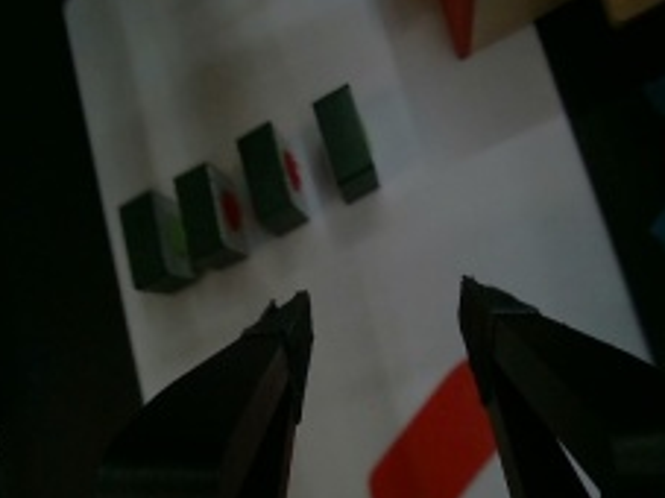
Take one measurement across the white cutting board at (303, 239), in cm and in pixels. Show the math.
Actual size: about 27.2 cm
Opposite edges: (133, 339), (556, 93)
Apparent size = sqrt((556 - 133)^2 + (339 - 93)^2) = 489 px
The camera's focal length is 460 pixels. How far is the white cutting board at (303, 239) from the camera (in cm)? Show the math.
Depth = focal length * actual size / apparent size = 460 * 27.2 / 489 = 25.6 cm
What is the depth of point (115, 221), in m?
0.288
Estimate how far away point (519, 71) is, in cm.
26.3
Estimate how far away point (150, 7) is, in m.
0.301
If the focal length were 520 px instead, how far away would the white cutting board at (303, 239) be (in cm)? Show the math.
Depth = focal length * actual size / apparent size = 520 * 27.2 / 489 = 28.9 cm
